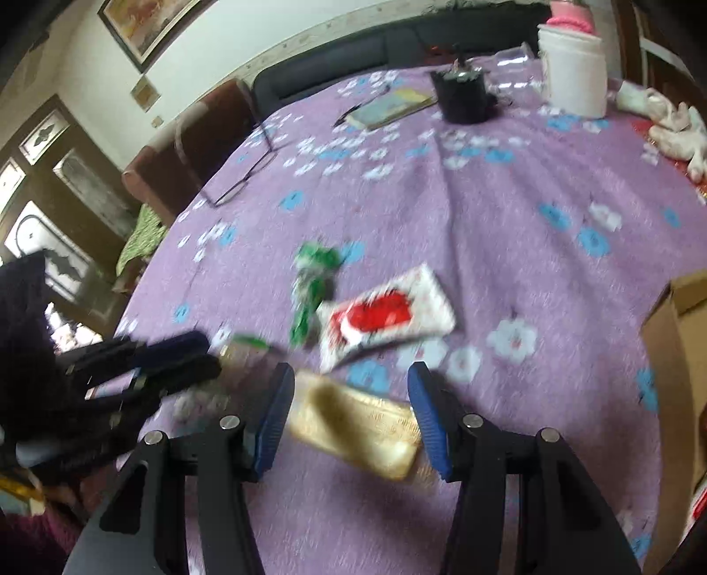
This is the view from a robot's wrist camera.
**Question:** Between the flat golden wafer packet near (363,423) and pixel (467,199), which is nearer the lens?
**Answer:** the flat golden wafer packet near (363,423)

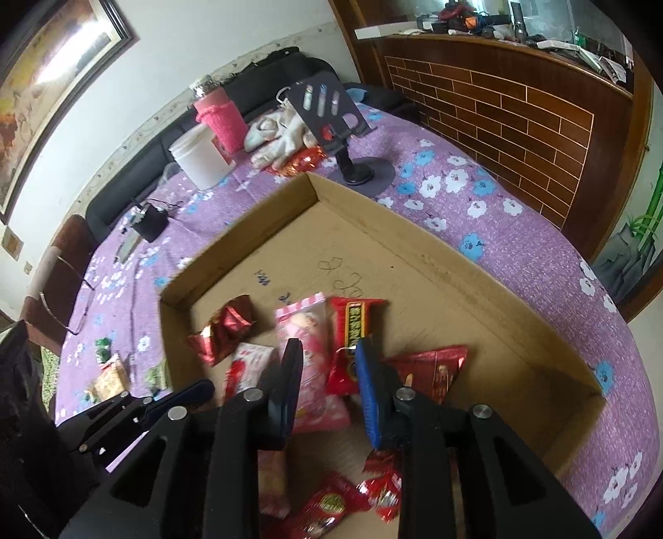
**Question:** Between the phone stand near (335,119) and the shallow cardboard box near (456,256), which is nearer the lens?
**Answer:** the shallow cardboard box

